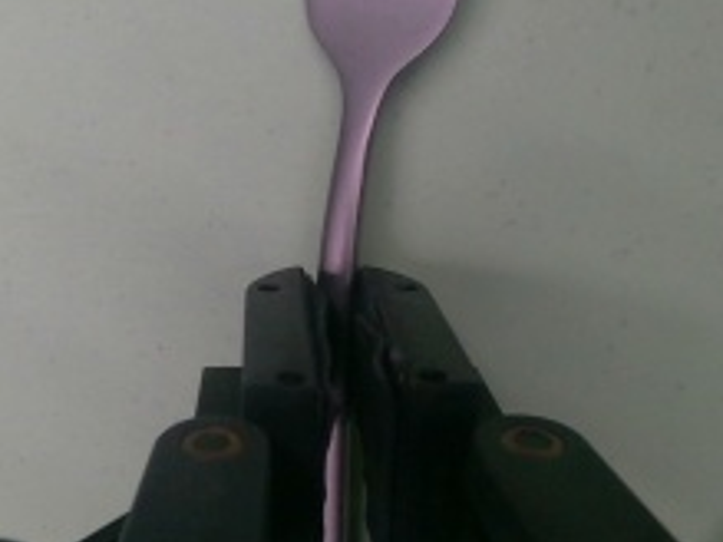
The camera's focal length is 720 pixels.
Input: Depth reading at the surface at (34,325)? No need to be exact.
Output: Roughly 128 mm from the viewpoint.
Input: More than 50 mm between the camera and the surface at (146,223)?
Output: Yes.
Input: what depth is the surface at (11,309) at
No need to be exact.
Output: 128 mm.
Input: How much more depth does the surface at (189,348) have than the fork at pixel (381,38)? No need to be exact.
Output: 34 mm.
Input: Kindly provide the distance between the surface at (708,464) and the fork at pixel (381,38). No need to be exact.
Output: Best guess: 79 mm.
